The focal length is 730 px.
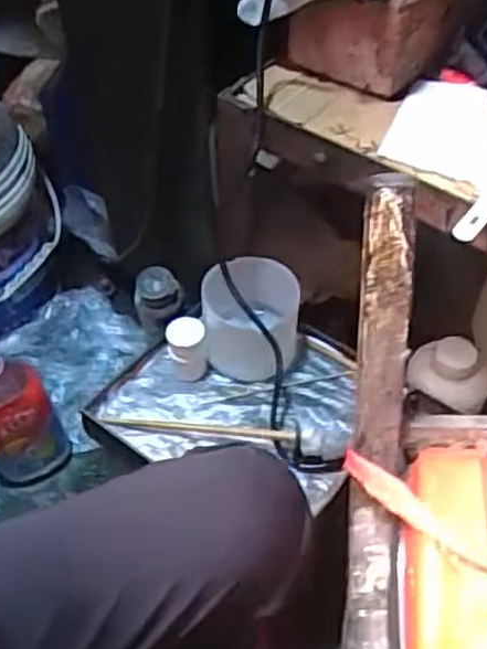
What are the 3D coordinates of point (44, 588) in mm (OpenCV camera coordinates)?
(-113, 150, 408)

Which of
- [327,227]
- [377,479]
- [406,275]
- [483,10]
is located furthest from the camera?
[327,227]

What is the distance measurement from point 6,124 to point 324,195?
1.458ft

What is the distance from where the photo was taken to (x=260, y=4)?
61.0 centimetres

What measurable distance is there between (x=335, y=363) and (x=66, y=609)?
0.389 m

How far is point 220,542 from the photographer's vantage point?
0.397m

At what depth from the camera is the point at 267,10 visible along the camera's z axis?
0.607 m

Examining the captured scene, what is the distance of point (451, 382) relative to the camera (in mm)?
772

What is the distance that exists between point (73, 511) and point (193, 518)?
7.4cm

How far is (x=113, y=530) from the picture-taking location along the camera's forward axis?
414 millimetres

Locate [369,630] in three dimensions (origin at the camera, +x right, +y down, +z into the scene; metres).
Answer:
(0.092, 0.224, 0.521)

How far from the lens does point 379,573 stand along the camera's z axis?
0.545 m

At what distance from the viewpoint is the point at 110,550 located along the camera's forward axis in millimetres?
410

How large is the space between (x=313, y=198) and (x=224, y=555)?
2.244ft

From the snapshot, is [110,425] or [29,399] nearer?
[110,425]

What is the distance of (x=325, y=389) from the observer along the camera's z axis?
69.8cm

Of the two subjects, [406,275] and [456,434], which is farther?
[456,434]

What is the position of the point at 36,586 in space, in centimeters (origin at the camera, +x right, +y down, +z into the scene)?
(-11.7, 14.9, 40.9)

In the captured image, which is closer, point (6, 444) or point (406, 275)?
point (406, 275)

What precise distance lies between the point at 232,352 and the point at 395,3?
33.0 cm

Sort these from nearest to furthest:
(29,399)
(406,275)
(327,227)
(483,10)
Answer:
(406,275)
(483,10)
(29,399)
(327,227)

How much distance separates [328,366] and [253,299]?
0.099 meters

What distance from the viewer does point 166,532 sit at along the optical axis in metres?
0.407
